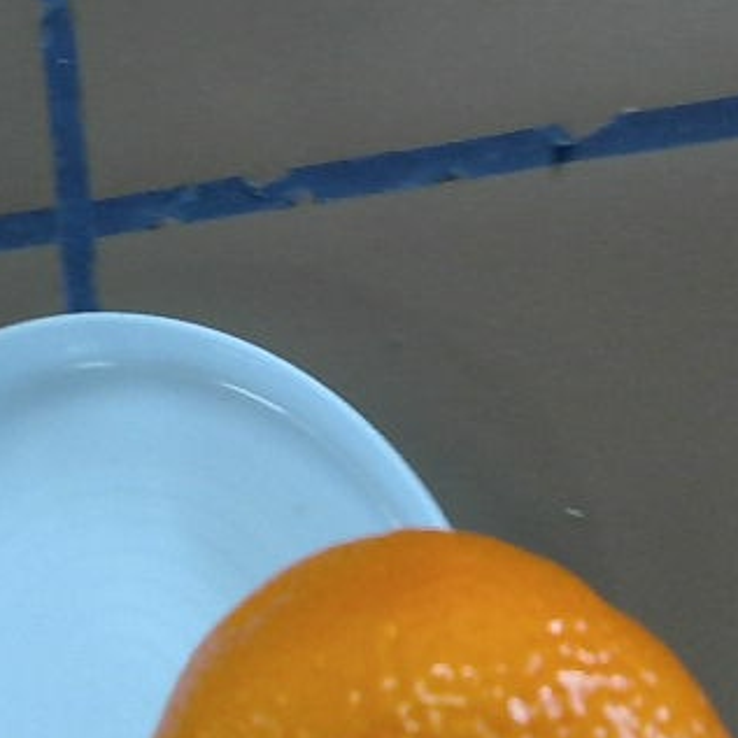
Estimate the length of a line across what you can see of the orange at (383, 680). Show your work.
True size: about 5.5 cm
Endpoints: (182, 680), (694, 680)
Size in the image = 694 - 182 = 512 px
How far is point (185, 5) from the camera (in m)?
0.29
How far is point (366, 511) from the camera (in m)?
0.25
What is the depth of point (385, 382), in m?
0.26
